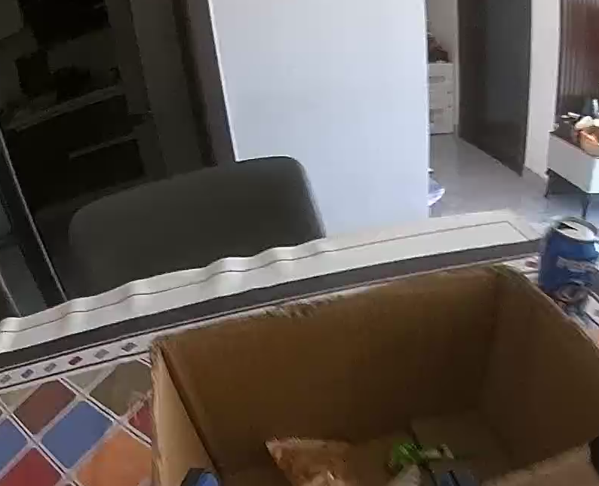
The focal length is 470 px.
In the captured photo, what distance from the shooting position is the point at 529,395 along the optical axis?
10.87 inches

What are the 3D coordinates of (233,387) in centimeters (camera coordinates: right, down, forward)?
(-4.3, 9.1, 28.3)

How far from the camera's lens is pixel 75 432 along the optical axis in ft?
1.292

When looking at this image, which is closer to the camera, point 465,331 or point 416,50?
point 465,331

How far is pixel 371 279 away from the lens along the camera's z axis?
0.556 m

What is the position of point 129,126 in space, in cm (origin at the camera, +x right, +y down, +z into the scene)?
(-114.6, -84.7, 297.9)

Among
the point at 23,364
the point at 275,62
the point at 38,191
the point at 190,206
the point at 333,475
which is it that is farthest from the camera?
the point at 38,191

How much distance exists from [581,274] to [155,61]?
135.1cm

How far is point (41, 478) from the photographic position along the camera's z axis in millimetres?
346

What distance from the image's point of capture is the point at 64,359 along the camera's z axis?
1.642ft

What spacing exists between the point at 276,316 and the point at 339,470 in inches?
5.27

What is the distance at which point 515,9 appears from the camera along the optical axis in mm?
2486

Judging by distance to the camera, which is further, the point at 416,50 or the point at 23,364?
the point at 416,50

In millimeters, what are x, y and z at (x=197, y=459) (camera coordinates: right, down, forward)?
(-66, 131, 261)

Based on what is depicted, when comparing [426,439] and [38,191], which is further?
[38,191]

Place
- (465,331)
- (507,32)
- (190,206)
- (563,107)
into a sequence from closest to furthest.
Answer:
(465,331), (190,206), (563,107), (507,32)

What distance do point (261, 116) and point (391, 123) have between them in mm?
390

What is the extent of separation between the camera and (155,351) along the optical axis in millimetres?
248

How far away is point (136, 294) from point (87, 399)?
0.618 ft

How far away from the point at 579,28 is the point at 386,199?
1646 mm

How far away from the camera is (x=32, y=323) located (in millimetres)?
584

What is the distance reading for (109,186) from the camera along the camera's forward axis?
123.68 inches

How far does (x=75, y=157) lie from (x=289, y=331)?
3.214 metres
